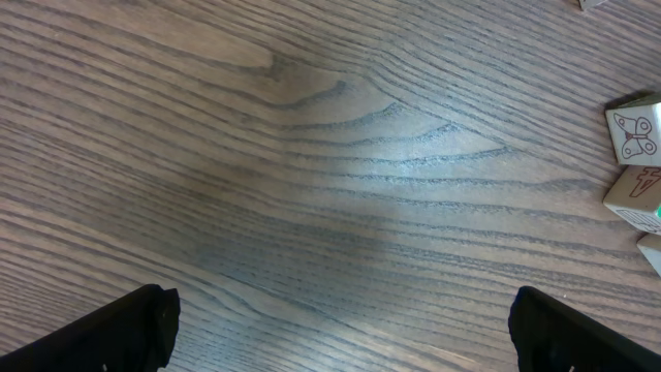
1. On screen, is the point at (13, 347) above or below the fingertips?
Below.
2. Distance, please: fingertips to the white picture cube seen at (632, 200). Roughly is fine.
7 in.
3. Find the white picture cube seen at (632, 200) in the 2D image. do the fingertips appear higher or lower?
Lower.
